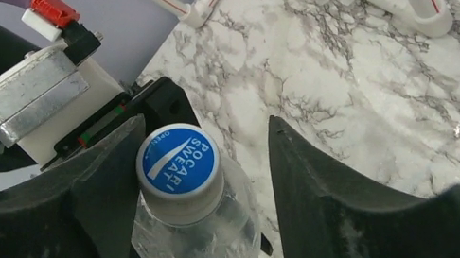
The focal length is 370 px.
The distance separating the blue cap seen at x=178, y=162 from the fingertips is 1.1 in.
